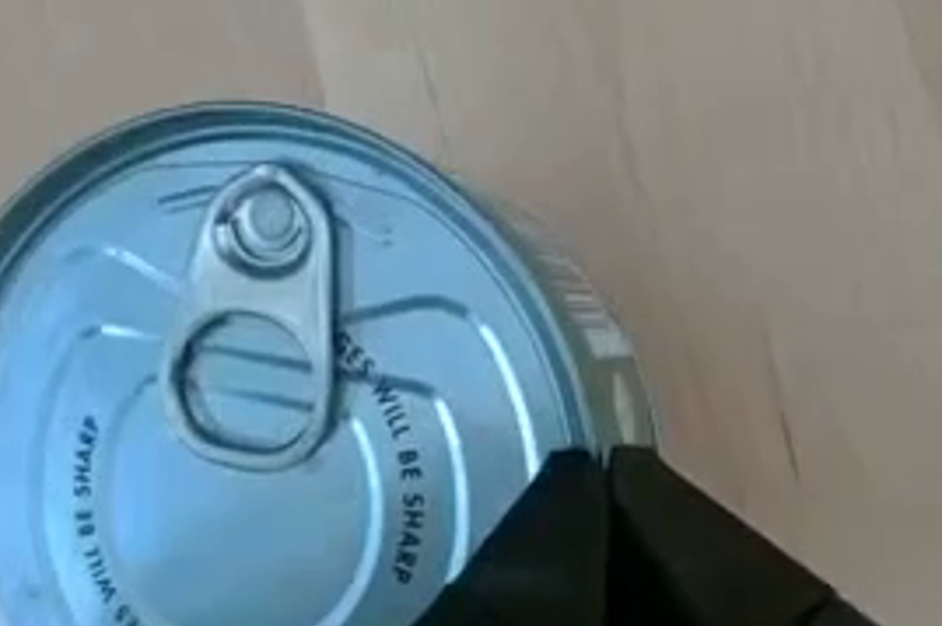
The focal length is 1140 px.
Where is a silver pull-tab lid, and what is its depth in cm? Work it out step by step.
Location: (264, 257)
Opposite edges: (248, 169), (248, 466)
Span in the image = 466 - 169 = 297 px
True span ~ 3.1 cm
Distance from the camera = focal length * true span / span in the image = 1140 * 3.1 / 297 = 11.9 cm
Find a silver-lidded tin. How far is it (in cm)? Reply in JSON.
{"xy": [271, 354], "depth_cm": 11.6}
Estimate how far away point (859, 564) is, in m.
0.172
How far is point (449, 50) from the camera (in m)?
0.189
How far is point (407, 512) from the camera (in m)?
0.113
